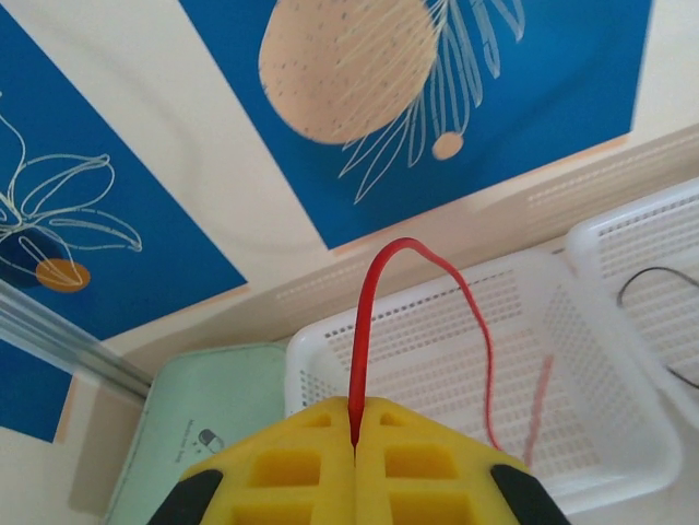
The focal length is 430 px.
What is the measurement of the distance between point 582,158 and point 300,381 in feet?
1.502

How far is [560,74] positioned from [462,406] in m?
0.394

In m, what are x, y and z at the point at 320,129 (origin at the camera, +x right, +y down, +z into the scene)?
(-0.032, -0.141, 0.460)

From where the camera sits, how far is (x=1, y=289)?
1.715 ft

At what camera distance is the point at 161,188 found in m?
0.474

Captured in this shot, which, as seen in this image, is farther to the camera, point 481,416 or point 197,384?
point 197,384

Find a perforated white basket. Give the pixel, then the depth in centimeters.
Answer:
[612,465], 42.6 centimeters

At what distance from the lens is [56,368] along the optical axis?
0.593 meters

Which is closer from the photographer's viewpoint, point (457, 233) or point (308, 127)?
point (308, 127)

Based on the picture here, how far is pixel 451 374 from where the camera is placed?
0.550 m

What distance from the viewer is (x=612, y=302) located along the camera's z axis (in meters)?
0.440

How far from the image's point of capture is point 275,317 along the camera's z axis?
0.676 m

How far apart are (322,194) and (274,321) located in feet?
0.824

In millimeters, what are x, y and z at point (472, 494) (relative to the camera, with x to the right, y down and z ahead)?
(17, 31, 58)

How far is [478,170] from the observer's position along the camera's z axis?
53.9 cm

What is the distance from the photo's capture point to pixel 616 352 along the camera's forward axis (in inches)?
16.06

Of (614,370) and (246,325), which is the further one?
(246,325)

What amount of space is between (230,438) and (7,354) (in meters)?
0.303
